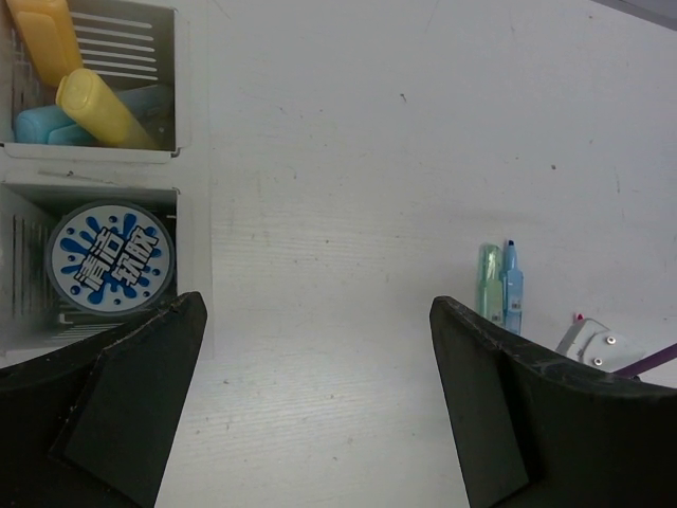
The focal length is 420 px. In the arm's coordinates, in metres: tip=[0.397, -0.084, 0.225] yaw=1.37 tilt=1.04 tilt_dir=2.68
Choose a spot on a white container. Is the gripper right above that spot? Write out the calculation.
White container: pixel (159, 167)
Spot straight below the gripper: (228, 301)
Offset right in the picture: about -0.055 m
Offset up in the picture: about 0.066 m
Picture right, in the arm's axes = (cos(yaw), sin(yaw)) = (cos(1.37), sin(1.37)) = (0.199, 0.980)
Picture up, in the arm's axes = (-sin(yaw), cos(yaw)) = (-0.980, 0.199)
Move = offset right * picture right + offset up * picture up = -0.055 * (0.199, 0.980) + 0.066 * (-0.980, 0.199) = (-0.076, -0.041) m
Target = tip + move = (0.397, -0.084) + (-0.076, -0.041) = (0.321, -0.125) m
Distance to move = sqrt((-0.076)^2 + (-0.041)^2) = 0.086 m
Lined up (within 0.02 m)? 0.086 >= 0.02, so no
